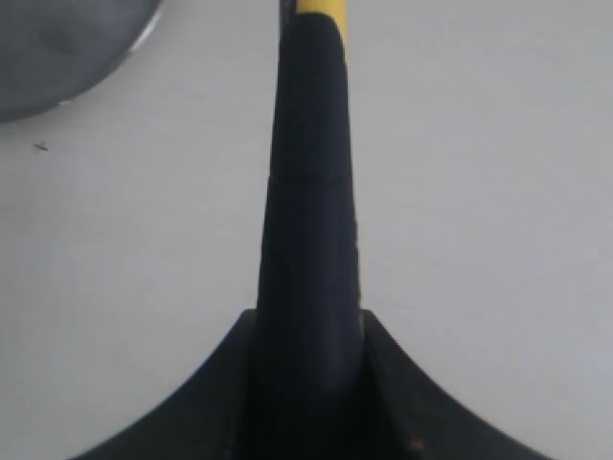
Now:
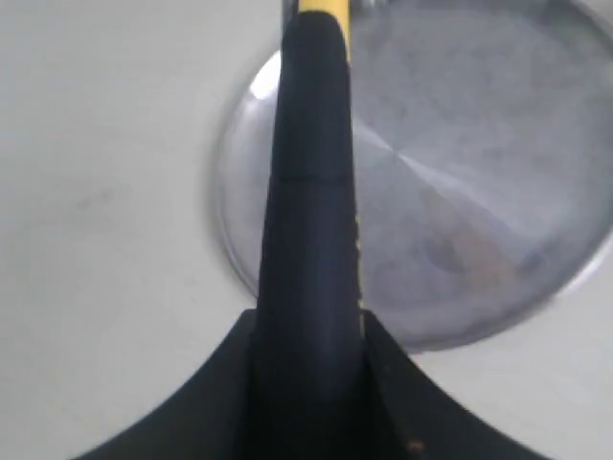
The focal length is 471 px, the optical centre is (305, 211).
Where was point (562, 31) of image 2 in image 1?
out of view
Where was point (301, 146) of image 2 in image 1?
moved
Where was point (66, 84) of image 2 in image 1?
out of view
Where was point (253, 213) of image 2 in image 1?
out of view
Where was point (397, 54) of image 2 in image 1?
out of view
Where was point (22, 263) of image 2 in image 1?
out of view
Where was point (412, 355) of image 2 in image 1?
[44, 119]
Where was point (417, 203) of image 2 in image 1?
out of view
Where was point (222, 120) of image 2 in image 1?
out of view
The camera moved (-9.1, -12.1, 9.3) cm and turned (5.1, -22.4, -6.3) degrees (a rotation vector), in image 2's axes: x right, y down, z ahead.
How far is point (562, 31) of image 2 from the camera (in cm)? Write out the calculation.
Match in image 1: out of view, so can't triangulate
Estimated depth ≈ 27.8 cm
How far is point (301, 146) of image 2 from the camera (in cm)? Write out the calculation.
Match in image 1: it moved, so can't triangulate
Estimated depth ≈ 10.0 cm
